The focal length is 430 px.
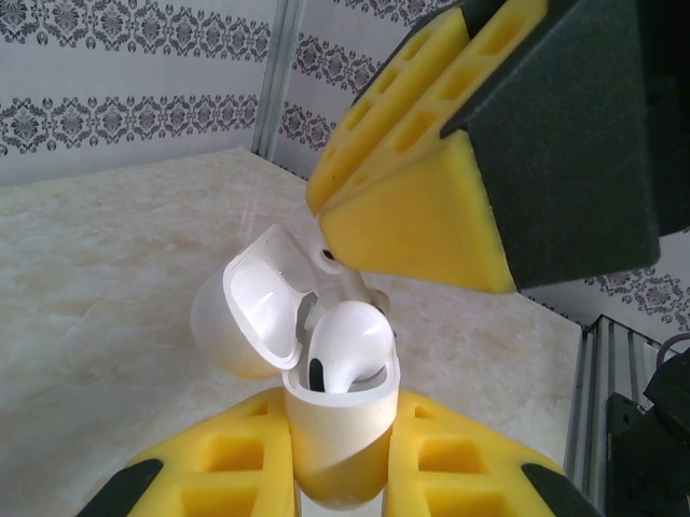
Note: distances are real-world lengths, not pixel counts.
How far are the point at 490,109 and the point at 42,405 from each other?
373mm

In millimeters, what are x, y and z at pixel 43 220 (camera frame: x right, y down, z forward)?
(-349, -50, 498)

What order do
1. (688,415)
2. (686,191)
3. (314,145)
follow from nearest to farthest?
(686,191) → (688,415) → (314,145)

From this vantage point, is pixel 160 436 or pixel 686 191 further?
pixel 160 436

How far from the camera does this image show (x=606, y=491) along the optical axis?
0.393 metres

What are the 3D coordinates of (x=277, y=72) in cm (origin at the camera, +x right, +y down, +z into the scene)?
(-12.0, -37.8, 84.3)

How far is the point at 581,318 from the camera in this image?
0.707 metres

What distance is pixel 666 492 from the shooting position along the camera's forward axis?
398 millimetres

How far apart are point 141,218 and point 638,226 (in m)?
0.578

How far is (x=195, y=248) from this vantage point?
21.13 inches

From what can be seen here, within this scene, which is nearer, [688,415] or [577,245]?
[577,245]

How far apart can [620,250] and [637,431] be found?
0.451 m

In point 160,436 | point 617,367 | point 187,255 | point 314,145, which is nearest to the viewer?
point 160,436

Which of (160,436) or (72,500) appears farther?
(160,436)

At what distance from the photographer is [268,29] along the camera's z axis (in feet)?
2.610

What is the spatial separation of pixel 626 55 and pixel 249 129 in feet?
2.913

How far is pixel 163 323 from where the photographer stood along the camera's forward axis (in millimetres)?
417

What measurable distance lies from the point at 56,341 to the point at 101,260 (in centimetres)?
12.8

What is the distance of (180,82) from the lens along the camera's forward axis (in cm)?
69.4

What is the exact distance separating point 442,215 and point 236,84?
0.820 metres

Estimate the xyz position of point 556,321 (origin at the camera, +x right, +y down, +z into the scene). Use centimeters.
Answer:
(32.9, 8.9, 63.4)

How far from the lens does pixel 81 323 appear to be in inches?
15.30

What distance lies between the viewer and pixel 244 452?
0.069m
